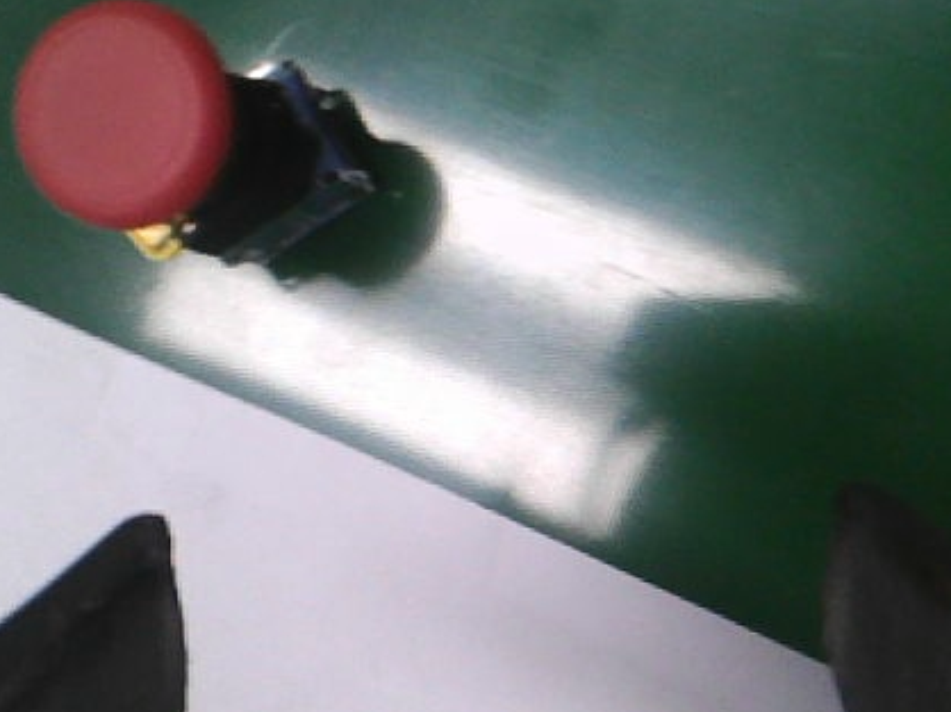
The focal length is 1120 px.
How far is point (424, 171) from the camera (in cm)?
24.7
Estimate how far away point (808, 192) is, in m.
0.230
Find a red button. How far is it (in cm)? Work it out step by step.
Location: (121, 105)
Edges: (122, 1), (122, 228)
Size in pixels = 228 - 1 = 227 px
Real size ≈ 3.1 cm
Depth = focal length × real size / size in pixels = 1120 × 3.1 / 227 = 15.3 cm
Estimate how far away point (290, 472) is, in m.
0.326
